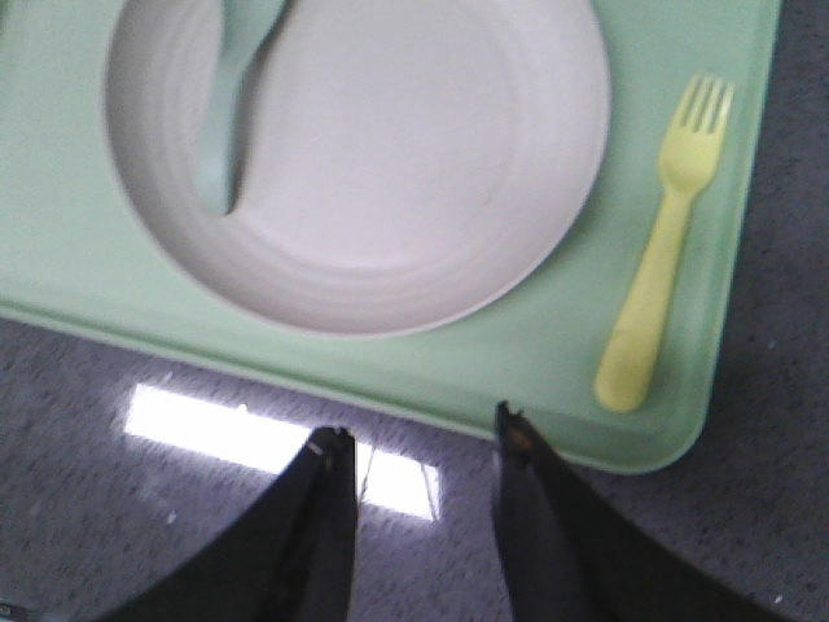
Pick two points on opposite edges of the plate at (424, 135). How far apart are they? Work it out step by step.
Real size: about 21.2 cm
Edges: (117, 168), (597, 168)
Size in the image = 597 - 117 = 480 px
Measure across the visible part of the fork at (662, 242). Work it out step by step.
Real size: about 16.3 cm
Edges: (613, 409), (713, 76)
Size in the image = sqrt((713 - 613)^2 + (409 - 76)^2) = 348 px
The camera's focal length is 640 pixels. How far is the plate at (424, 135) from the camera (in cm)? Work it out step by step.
Depth = focal length * real size / size in the image = 640 * 21.2 / 480 = 28.3 cm
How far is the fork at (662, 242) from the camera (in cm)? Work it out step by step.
Depth = focal length * real size / size in the image = 640 * 16.3 / 348 = 30.0 cm
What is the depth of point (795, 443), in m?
0.284
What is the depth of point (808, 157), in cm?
29.9
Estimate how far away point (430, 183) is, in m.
0.306
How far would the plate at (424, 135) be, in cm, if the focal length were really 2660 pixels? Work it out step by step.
Depth = focal length * real size / size in the image = 2660 * 21.2 / 480 = 117.5 cm
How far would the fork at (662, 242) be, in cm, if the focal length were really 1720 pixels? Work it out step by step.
Depth = focal length * real size / size in the image = 1720 * 16.3 / 348 = 80.6 cm
